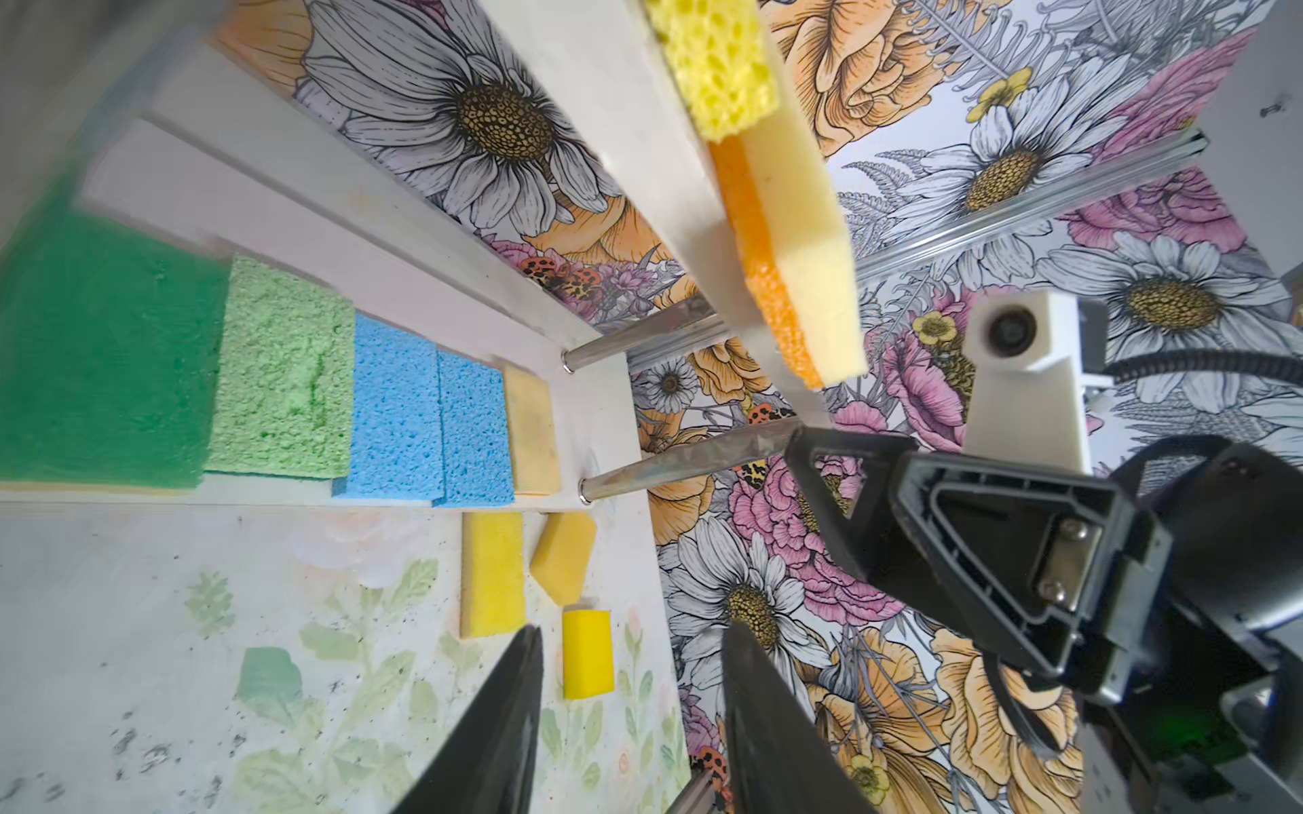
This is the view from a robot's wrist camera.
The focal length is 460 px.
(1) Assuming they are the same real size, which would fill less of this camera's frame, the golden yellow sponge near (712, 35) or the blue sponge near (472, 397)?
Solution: The blue sponge
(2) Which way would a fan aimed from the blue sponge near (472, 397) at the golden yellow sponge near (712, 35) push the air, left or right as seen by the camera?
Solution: Right
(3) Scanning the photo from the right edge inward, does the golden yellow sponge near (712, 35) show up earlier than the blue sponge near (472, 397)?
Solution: Yes
